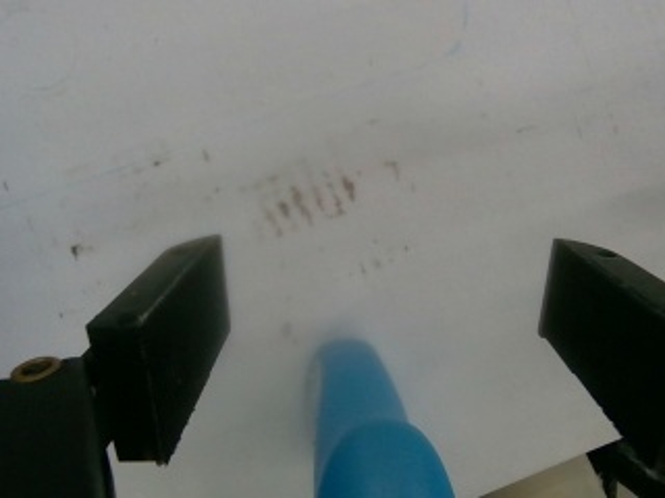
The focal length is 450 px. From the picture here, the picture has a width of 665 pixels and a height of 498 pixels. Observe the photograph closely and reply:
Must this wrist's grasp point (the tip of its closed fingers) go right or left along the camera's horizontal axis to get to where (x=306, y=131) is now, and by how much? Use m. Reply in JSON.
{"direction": "left", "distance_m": 0.029}

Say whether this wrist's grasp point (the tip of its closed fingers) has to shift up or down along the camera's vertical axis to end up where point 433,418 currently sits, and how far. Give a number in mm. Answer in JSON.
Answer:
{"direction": "down", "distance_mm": 110}

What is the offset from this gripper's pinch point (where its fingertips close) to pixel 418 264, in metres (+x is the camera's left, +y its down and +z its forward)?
(-0.047, 0.003, 0.193)

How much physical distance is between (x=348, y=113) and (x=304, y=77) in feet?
0.119

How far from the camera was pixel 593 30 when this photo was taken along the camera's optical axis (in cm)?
30.8

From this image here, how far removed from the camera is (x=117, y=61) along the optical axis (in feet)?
0.939

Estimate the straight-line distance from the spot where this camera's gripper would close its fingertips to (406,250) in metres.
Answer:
0.196

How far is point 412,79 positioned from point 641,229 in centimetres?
19.6

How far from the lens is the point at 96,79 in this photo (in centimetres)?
28.6

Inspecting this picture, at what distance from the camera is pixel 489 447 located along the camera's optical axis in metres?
0.316

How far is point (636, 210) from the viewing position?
0.317 m

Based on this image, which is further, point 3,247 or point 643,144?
point 643,144

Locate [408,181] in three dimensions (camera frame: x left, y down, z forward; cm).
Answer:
(-5.1, -4.5, 30.3)

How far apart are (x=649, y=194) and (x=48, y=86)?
0.411 meters

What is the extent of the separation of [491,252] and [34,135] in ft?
1.007

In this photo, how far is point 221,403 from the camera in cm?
30.1

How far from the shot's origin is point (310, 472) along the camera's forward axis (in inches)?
12.13

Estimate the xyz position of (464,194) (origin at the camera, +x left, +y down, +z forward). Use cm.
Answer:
(-9.0, -3.8, 30.6)

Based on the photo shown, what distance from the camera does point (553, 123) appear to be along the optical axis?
1.014ft

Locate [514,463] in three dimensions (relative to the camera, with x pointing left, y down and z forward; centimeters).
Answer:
(-13.0, 15.4, 31.8)

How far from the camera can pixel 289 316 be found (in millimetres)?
301

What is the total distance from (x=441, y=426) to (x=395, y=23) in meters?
0.277

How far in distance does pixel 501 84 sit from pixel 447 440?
0.822 ft
